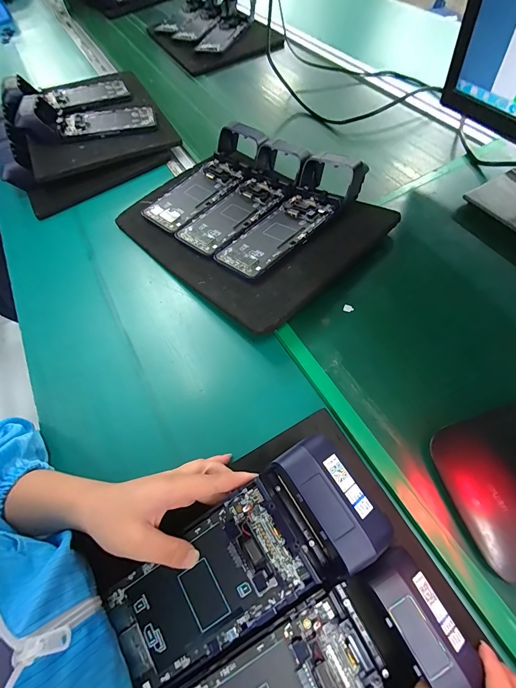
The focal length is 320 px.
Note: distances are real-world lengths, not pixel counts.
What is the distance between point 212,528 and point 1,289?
879 millimetres

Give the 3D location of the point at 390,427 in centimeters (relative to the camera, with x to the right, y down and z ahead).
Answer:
(12.4, 7.8, 29.8)

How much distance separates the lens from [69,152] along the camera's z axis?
535 mm

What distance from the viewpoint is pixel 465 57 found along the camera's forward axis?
375 mm

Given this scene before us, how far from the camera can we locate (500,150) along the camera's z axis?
464 millimetres

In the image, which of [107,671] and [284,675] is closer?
[107,671]

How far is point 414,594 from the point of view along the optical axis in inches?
8.01

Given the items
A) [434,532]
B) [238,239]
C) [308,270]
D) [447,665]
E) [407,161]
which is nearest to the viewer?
[447,665]

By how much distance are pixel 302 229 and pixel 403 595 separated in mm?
361

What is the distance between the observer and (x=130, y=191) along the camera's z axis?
21.10 inches

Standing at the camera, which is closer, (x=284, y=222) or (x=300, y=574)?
(x=300, y=574)

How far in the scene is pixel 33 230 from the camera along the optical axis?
20.32 inches

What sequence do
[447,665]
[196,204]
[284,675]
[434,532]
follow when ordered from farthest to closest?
[196,204] > [434,532] > [284,675] > [447,665]

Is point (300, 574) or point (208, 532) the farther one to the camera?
point (208, 532)

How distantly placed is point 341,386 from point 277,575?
0.554 feet

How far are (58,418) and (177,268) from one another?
230mm

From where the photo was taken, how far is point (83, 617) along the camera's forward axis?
0.199m

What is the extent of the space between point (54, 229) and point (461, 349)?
0.604 metres

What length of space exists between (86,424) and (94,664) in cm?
22.3

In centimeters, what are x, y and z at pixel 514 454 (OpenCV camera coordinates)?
(21.1, 9.1, 26.3)

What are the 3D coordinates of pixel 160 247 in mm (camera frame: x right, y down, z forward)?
(-136, -134, 446)

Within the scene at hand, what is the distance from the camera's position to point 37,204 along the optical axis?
0.561 meters

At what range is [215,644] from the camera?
22.4cm
